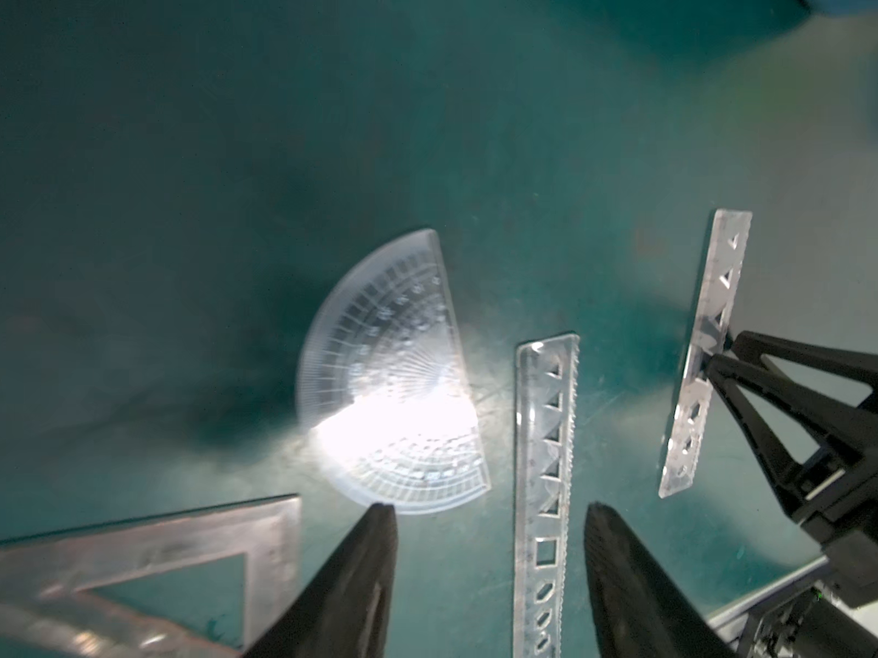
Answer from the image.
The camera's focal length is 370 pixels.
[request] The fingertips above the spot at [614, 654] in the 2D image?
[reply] yes
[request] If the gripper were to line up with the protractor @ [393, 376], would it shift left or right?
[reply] left
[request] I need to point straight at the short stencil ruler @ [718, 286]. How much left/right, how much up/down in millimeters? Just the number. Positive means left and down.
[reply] -123, -13
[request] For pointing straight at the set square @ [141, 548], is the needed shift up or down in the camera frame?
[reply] down
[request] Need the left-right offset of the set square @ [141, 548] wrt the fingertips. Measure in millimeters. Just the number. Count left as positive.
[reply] 99
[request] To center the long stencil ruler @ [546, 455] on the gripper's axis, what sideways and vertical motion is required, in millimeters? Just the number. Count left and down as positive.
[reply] -25, 40
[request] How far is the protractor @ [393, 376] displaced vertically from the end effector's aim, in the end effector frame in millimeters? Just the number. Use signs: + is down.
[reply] -15
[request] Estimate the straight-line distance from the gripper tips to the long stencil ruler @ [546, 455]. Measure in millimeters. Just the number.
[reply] 78
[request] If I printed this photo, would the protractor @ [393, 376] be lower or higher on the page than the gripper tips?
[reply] higher
